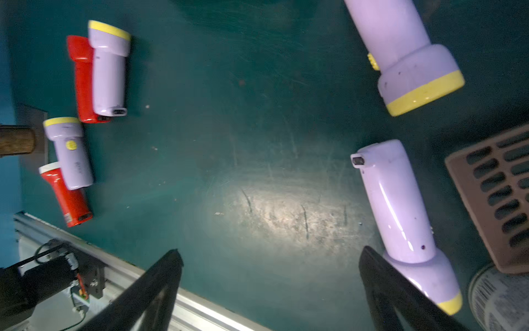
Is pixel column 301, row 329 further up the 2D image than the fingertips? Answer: No
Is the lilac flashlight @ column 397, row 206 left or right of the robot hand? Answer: Right
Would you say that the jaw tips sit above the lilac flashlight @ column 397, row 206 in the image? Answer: No
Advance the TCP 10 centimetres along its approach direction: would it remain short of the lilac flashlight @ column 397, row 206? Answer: No
